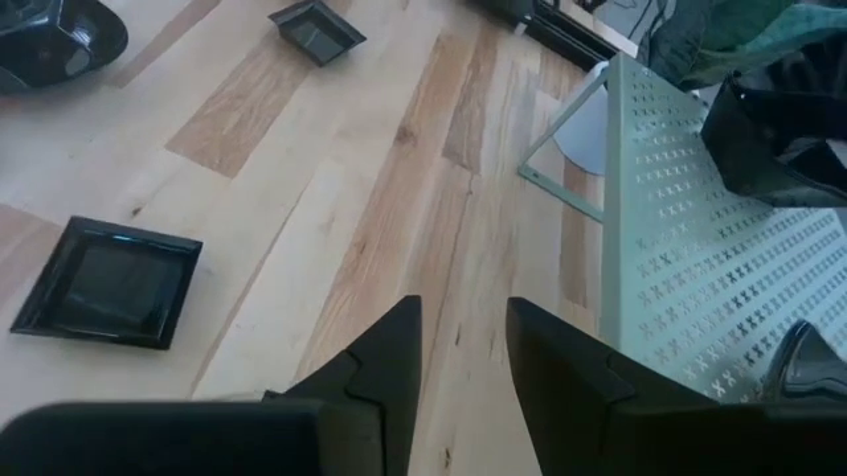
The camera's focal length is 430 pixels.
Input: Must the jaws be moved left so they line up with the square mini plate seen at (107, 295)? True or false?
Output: true
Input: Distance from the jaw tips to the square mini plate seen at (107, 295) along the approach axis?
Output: 9.5 centimeters
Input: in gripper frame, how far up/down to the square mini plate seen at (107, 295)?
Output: 4.5 centimeters down
